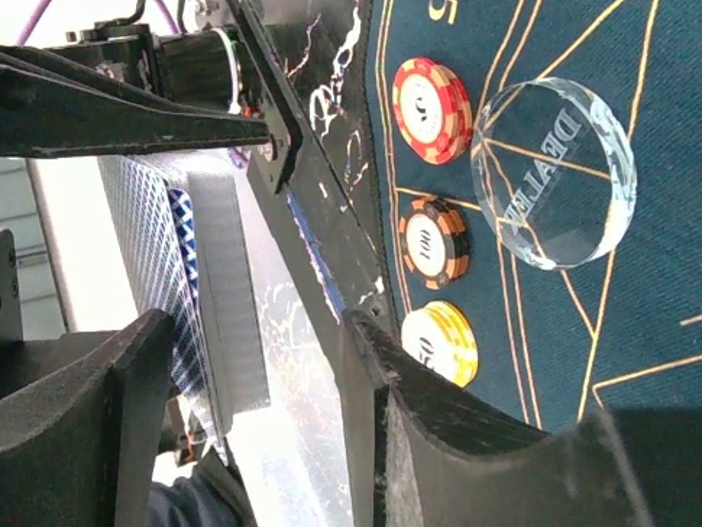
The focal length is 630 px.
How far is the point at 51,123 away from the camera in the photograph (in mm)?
132

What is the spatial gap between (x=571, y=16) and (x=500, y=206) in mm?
69

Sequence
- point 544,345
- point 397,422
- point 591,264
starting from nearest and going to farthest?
1. point 397,422
2. point 591,264
3. point 544,345

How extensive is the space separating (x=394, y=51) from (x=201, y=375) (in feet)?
0.634

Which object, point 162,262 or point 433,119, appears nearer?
point 162,262

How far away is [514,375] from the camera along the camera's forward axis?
0.869 ft

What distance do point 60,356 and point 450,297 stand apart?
17.3 centimetres

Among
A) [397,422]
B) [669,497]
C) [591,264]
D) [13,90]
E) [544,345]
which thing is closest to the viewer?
[669,497]

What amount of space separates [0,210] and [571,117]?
259.5 cm

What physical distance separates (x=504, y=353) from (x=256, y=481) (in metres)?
0.582

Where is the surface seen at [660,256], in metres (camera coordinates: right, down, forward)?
(0.089, -0.002, 0.192)

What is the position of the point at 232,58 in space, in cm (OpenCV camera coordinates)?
(-8.6, -14.7, 43.9)

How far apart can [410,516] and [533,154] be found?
16.8 cm

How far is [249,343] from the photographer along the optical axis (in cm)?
14.1

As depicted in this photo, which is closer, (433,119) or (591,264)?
(591,264)

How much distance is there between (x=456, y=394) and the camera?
0.311ft

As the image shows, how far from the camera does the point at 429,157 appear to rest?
0.264 meters

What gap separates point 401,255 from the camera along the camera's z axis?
1.053 ft

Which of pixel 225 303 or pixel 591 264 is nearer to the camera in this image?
pixel 225 303

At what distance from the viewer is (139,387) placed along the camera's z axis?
0.358ft

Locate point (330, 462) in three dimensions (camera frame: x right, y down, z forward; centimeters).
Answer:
(-1.8, 16.0, 50.9)

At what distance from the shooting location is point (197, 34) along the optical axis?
43.8cm

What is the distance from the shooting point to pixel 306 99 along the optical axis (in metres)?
0.388
